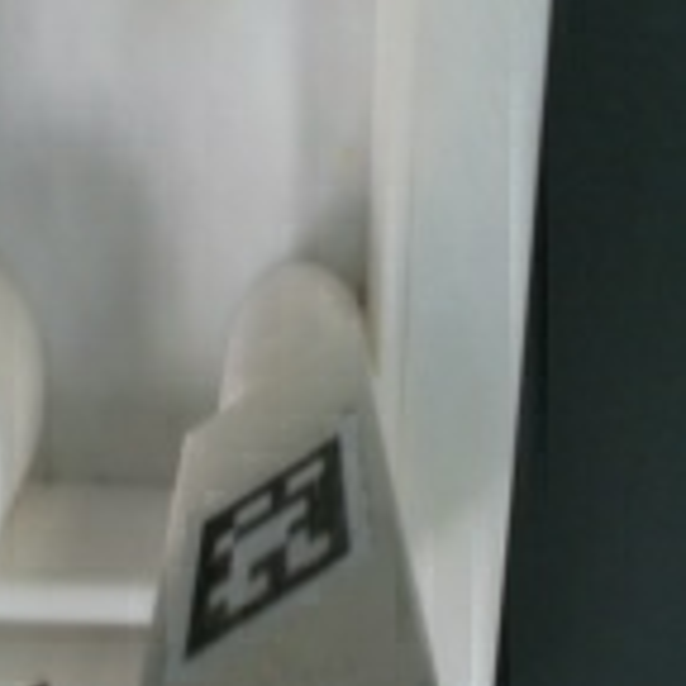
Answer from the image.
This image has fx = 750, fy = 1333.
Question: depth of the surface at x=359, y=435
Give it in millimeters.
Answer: About 104 mm.

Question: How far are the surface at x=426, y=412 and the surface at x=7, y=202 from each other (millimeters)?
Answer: roughly 86 mm

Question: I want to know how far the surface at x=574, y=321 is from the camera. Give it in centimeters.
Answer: The surface at x=574, y=321 sits about 16.3 cm away.

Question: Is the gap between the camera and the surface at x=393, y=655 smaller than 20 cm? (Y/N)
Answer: Y

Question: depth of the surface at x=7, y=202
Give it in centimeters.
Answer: 14.8 cm from the camera.

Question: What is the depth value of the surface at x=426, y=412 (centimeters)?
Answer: I'd say 13.4 cm.

